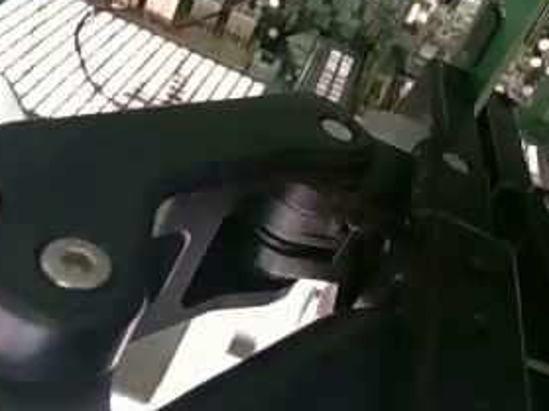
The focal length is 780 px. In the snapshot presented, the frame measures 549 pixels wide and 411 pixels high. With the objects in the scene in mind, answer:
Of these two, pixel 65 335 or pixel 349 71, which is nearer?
pixel 65 335

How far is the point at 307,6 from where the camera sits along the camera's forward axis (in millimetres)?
379

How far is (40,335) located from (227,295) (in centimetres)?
3.8

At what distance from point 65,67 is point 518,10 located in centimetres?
21.3

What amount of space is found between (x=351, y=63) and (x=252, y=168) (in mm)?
282

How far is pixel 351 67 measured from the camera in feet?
1.204

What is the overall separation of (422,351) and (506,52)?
0.093 m

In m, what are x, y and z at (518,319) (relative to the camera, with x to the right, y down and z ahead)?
(0.027, 0.013, 0.084)

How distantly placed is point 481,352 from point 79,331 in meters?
0.038

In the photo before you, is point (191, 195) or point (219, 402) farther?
point (191, 195)

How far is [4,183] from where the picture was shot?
0.267 ft

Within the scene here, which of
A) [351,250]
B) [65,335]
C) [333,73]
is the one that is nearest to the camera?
[65,335]

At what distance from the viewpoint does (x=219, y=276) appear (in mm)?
107

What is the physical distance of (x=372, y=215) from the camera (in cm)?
11.3

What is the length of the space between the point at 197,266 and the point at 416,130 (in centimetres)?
4.9

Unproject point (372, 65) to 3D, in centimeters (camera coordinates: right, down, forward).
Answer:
(4.6, -6.5, 36.1)

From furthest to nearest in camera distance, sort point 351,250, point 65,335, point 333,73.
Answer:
point 333,73
point 351,250
point 65,335

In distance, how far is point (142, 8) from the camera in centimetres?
37.0

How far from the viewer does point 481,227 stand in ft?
0.342

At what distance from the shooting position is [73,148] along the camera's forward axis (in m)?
0.089

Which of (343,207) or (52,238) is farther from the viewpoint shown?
(343,207)

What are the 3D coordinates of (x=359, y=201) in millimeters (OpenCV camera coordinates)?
(12, -1, 112)

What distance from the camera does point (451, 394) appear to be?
71 mm
